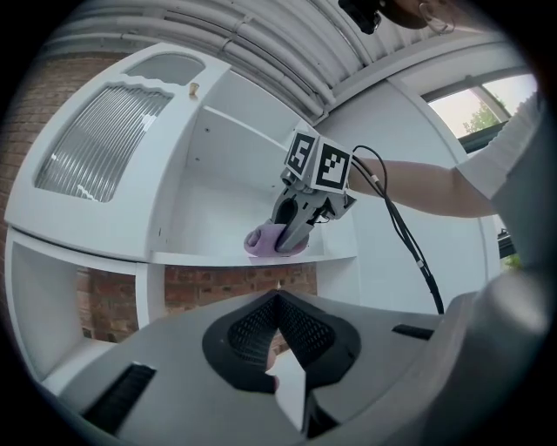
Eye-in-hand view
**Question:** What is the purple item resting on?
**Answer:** A white cabinet shelf

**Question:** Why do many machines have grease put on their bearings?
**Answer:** Grease cuts friction and wear, so the parts turn smoothly and last longer.

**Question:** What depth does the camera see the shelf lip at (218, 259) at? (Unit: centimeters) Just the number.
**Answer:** 18.4

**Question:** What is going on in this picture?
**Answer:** A person's arm is near a hand-held gripper with black-and-white square markers, which is pressing a soft purple item onto a shelf in a white cabinet, seen over another gripper's black fingers.

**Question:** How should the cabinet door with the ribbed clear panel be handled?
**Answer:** Swing it slowly by its frame or knob, and avoid pushing on the ribbed panel.

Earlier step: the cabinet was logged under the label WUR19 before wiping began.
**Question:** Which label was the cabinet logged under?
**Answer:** The cabinet was logged under the label WUR19.

